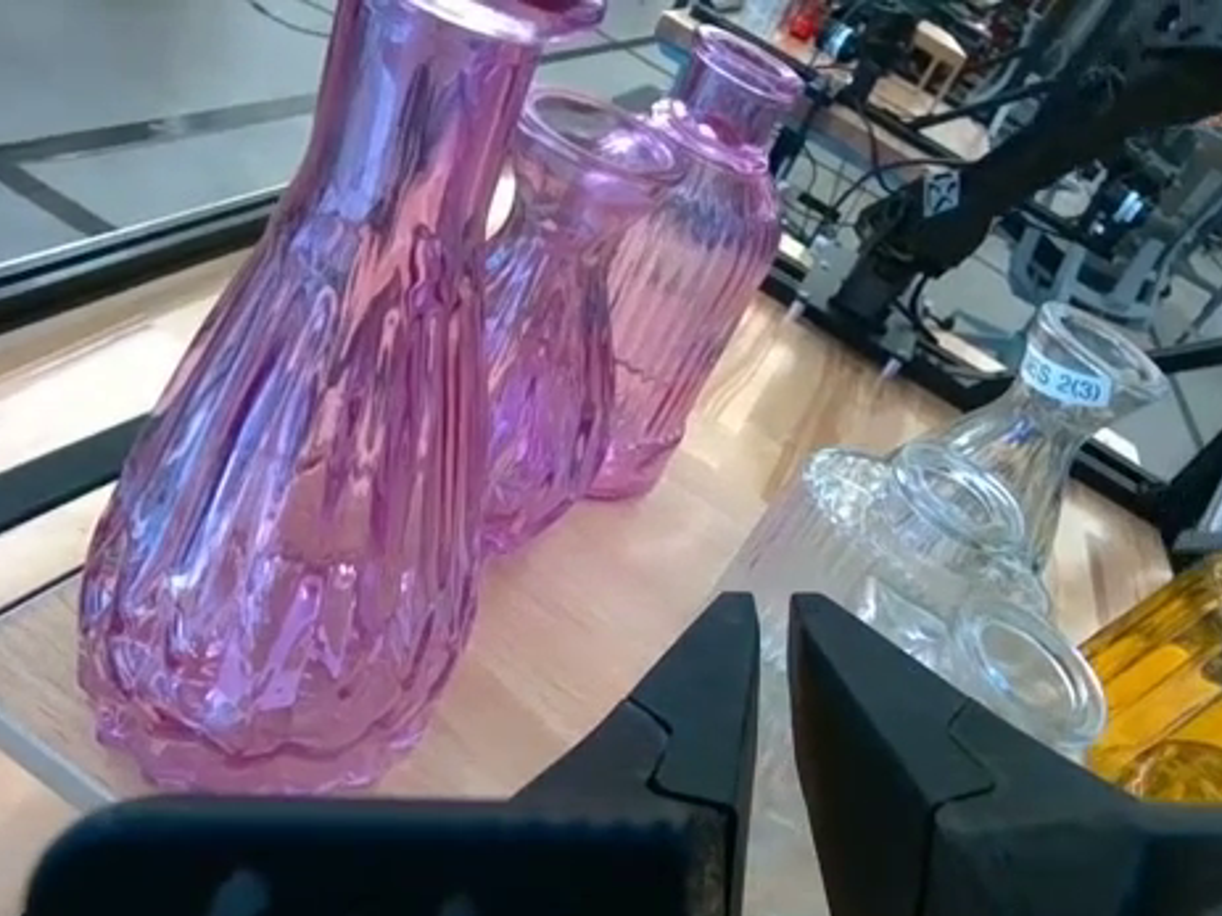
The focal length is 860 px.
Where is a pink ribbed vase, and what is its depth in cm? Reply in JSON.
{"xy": [600, 167], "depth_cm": 17.3}
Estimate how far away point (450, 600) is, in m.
0.15
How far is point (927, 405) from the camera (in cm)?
80.9
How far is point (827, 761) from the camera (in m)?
0.08
